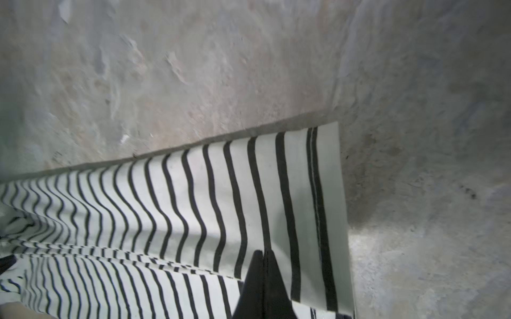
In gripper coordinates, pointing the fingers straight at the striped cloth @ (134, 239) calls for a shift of 11.8 centimetres left and 5.3 centimetres down.
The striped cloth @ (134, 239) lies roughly 14.1 centimetres from the fingertips.
